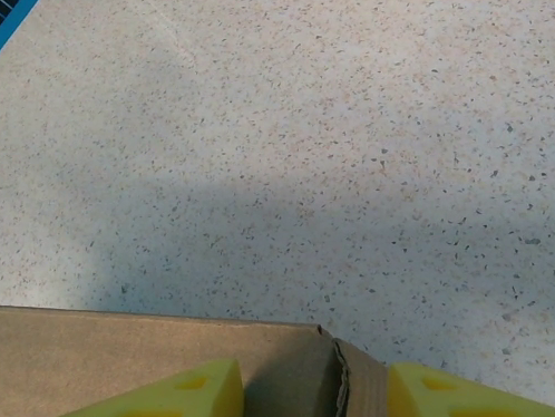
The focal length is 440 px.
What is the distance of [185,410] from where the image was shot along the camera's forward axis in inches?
2.76

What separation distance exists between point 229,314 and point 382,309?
104 mm

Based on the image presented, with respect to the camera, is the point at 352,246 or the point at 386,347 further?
the point at 352,246

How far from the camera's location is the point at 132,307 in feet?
1.09

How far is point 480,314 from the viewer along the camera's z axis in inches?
8.73

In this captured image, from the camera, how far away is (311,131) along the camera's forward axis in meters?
0.33

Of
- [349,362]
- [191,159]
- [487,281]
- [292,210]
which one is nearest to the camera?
[349,362]

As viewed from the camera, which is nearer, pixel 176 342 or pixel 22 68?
pixel 176 342

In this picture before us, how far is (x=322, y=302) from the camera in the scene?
265 millimetres

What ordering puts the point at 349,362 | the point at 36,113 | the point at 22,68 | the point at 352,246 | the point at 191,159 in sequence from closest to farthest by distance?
1. the point at 349,362
2. the point at 352,246
3. the point at 191,159
4. the point at 36,113
5. the point at 22,68

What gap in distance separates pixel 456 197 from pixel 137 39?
1.286 ft

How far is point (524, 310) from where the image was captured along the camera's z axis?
21.4cm

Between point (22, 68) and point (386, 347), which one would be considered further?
point (22, 68)

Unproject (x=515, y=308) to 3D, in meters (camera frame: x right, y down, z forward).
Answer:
(0.123, 0.052, 0.216)

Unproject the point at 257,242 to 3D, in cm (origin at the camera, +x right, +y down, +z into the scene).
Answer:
(-1.3, 2.4, 30.6)

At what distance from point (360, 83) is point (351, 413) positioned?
0.28m

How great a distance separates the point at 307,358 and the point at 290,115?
0.27m

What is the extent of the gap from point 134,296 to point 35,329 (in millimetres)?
208

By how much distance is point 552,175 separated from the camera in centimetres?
23.5

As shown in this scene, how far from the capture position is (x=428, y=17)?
32.4 centimetres

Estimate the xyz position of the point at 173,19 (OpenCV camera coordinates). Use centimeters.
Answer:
(-11.0, -20.1, 47.6)

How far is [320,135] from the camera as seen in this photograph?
321 millimetres

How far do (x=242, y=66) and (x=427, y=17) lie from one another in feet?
0.53
